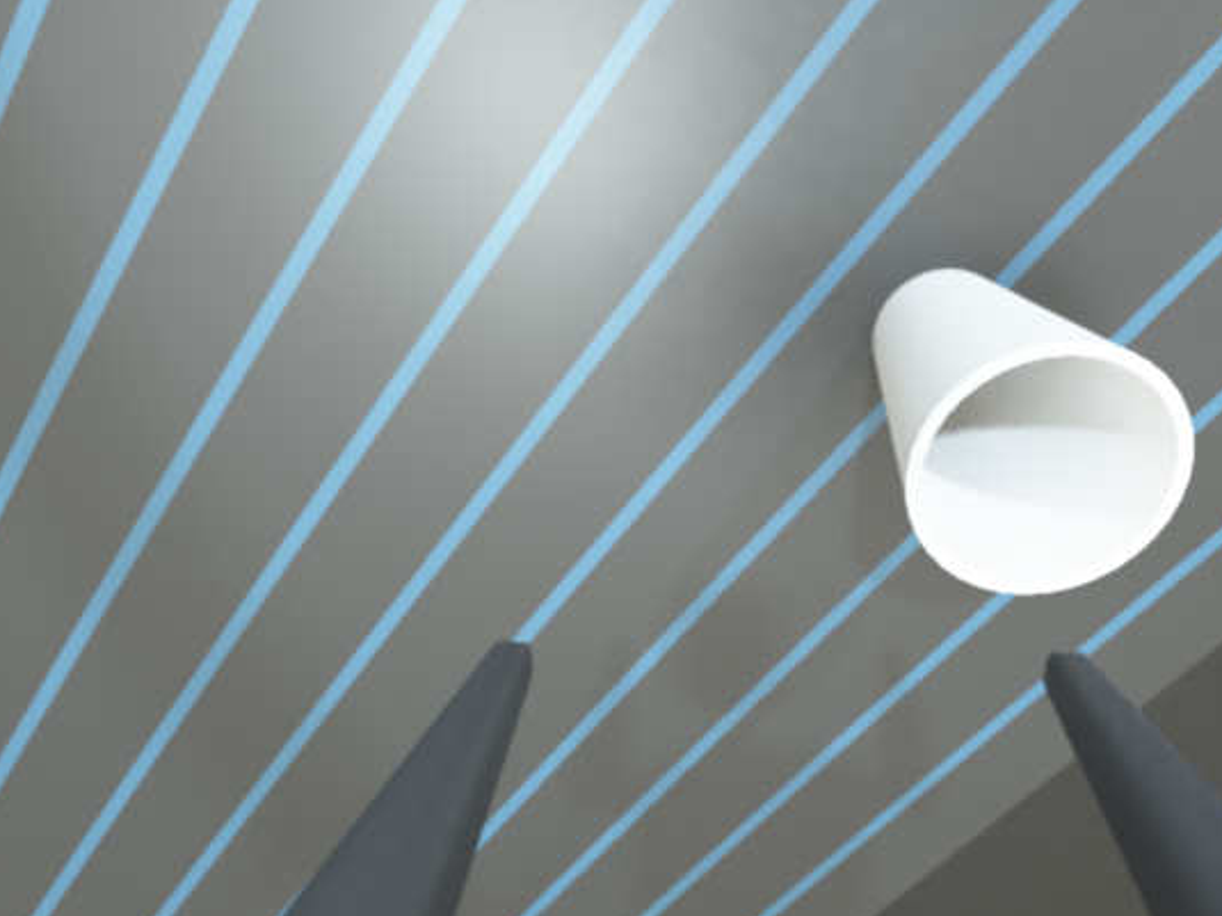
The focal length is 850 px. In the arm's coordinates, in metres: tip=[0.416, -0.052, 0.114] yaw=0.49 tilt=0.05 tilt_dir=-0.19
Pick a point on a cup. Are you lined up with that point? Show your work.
Cup: at (1024, 437)
Going straight down, the gripper lands at: (745, 344)
Error right in the picture ≈ 0.087 m
Error up in the picture ≈ -0.016 m
Picture right, in the arm's axes = (cos(yaw), sin(yaw)) = (cos(0.49), sin(0.49)) = (0.882, 0.471)
Picture up, in the arm's axes = (-sin(yaw), cos(yaw)) = (-0.471, 0.882)
Move = error right × picture right + error up × picture up = 0.087 × (0.882, 0.471) + (-0.016) × (-0.471, 0.882) = (0.084, 0.027) m
Target = tip + move = (0.416, -0.052) + (0.084, 0.027) = (0.500, -0.025) m
Length of the move = √(0.084² + 0.027²) = 0.088 m
Lined up (within 0.02 m)? 0.088 ≥ 0.02, so no
